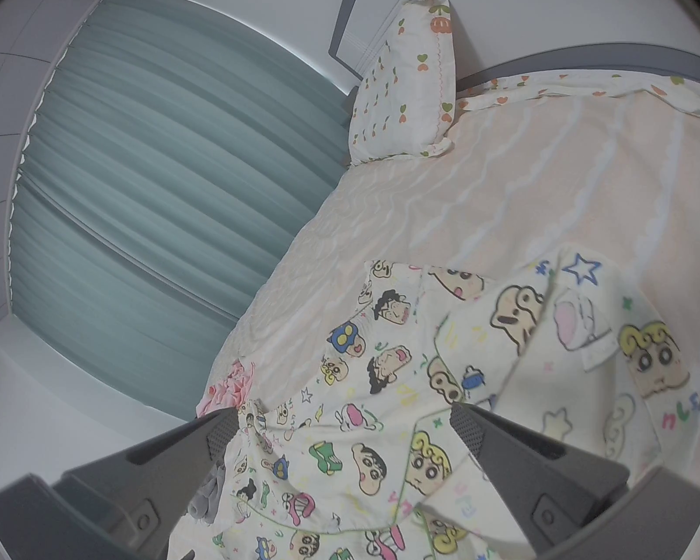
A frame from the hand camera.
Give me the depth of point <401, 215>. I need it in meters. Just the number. 0.386
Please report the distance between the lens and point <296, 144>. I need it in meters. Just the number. 1.256
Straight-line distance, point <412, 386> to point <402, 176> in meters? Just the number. 0.450
